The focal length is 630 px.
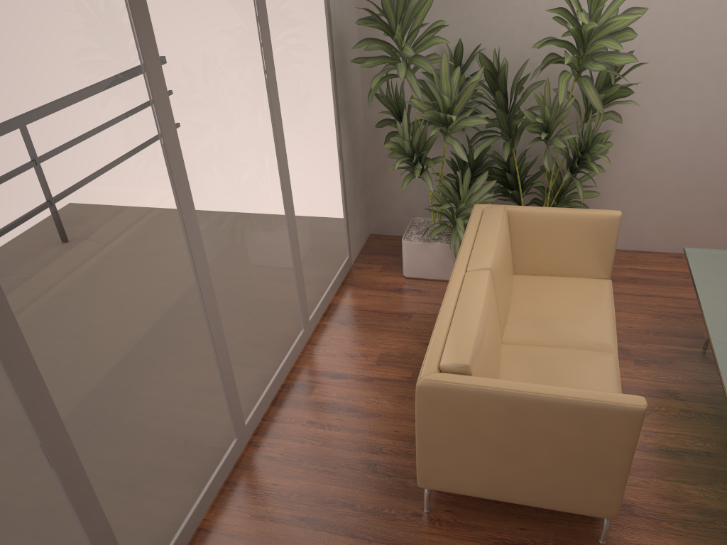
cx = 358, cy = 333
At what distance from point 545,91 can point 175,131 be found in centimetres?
225

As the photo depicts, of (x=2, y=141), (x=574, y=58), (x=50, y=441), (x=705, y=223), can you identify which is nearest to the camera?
(x=2, y=141)

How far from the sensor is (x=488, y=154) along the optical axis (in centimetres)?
477

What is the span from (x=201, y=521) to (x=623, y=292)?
3.20 metres

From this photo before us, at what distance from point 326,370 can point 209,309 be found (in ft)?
3.93

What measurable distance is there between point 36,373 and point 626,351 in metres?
3.27

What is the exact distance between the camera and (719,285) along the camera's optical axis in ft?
11.0

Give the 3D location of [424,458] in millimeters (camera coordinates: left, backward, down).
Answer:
(-285, -2740, 549)

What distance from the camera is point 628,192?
4652mm

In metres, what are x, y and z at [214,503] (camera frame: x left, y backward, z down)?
(0.71, -3.09, 0.84)

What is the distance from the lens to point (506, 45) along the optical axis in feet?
14.2

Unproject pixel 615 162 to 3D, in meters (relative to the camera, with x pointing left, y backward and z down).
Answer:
(-1.86, -4.56, -1.25)

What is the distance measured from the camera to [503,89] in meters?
4.02

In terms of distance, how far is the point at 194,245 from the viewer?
105 inches

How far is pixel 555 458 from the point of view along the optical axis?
8.31 feet

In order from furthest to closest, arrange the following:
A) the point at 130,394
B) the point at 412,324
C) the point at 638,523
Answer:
the point at 412,324 → the point at 638,523 → the point at 130,394

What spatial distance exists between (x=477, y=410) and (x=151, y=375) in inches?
51.2

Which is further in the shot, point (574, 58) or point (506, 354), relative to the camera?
point (574, 58)

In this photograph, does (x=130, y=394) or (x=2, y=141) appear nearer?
(x=2, y=141)

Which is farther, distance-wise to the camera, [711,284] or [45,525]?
[711,284]

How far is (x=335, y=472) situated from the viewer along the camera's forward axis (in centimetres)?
320

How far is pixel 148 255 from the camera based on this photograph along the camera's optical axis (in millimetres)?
2374

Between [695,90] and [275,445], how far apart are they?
3.57 meters
